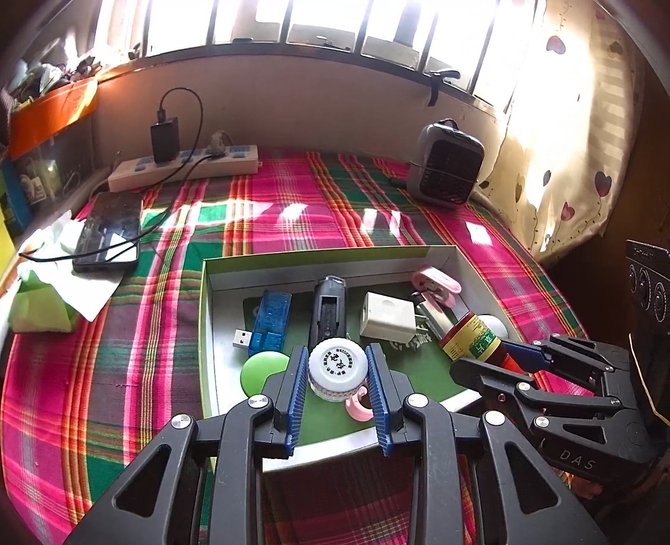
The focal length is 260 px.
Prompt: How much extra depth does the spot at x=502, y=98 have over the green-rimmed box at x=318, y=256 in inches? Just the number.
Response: 8

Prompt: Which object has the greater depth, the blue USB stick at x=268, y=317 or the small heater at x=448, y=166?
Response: small heater

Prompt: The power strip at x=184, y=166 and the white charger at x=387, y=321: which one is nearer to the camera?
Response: white charger

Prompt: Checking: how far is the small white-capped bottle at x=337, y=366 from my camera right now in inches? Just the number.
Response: 4

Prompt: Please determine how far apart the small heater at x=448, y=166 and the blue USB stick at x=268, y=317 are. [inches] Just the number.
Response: 14

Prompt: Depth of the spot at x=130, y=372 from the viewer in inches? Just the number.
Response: 5

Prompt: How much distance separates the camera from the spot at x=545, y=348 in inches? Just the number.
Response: 5

